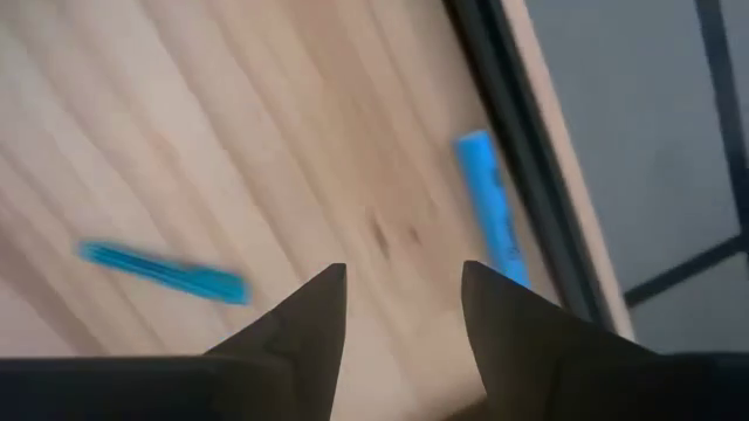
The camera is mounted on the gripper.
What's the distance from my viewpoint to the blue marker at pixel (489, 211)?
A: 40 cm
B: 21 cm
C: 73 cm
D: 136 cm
B
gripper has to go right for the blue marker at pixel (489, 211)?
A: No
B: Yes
B
